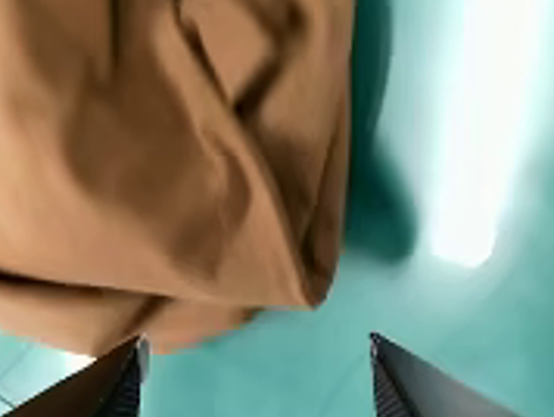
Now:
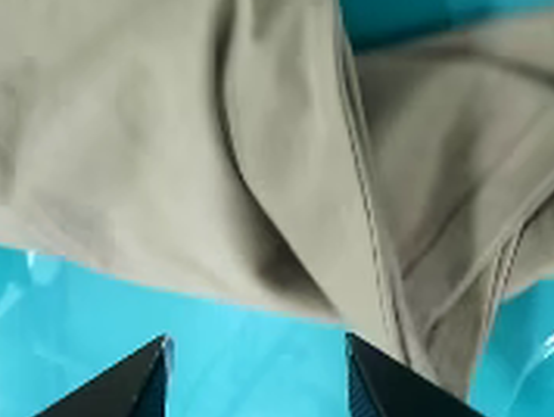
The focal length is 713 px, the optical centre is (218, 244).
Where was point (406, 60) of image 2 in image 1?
out of view
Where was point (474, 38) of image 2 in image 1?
out of view
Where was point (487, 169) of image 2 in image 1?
out of view
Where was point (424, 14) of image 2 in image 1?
out of view
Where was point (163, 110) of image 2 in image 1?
out of view
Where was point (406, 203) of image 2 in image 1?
out of view
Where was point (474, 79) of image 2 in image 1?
out of view
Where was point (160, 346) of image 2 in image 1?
on the gripper
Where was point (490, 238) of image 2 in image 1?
out of view
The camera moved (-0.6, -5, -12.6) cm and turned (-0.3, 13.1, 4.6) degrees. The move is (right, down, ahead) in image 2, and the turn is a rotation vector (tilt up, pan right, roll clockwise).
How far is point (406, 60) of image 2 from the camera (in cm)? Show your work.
Match in image 1: out of view, so can't triangulate
Estimated depth: about 27.0 cm
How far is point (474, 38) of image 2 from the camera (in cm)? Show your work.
Match in image 1: out of view, so can't triangulate
Estimated depth: about 26.5 cm
